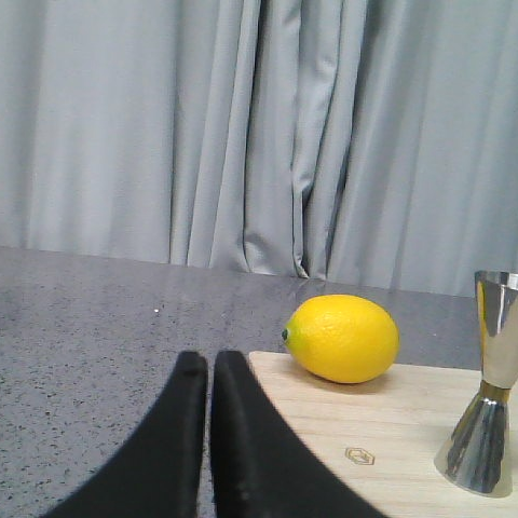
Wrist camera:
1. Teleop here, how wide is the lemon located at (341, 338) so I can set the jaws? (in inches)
3.4 in
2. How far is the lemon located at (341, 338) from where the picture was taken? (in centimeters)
37.4 cm
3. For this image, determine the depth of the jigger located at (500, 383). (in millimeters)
294 mm
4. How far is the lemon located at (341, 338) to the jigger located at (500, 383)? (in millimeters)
105 mm
